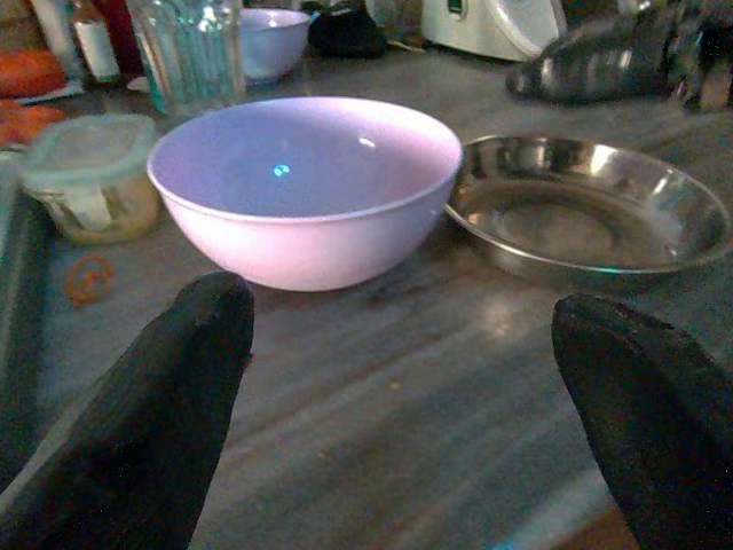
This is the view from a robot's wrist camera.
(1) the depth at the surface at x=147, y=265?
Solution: around 0.250 meters
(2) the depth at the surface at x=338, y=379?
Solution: around 0.188 meters
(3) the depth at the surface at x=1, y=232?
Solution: around 0.235 meters
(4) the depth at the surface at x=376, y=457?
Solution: around 0.161 meters
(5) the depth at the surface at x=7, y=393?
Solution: around 0.160 meters
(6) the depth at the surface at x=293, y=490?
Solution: around 0.151 meters
